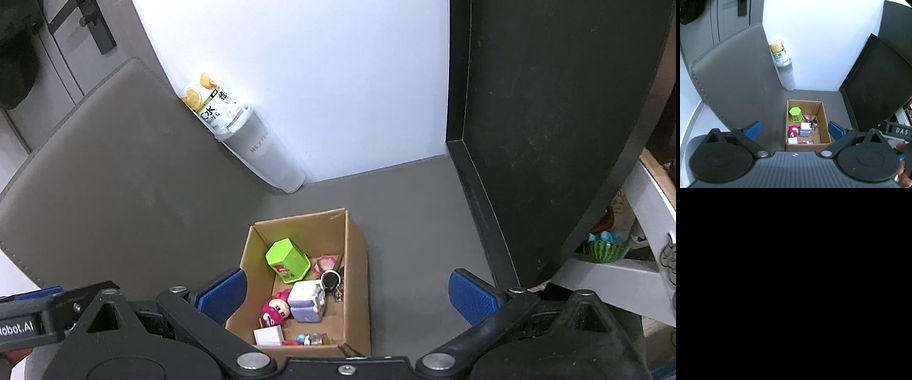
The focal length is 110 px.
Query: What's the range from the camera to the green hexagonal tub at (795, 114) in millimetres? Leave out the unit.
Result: 461
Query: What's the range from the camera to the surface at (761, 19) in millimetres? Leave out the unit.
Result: 381
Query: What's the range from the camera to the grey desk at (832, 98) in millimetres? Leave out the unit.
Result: 617
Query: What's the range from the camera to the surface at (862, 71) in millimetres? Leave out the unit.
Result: 498
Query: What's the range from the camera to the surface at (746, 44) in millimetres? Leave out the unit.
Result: 263
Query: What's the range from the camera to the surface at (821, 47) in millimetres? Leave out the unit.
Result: 481
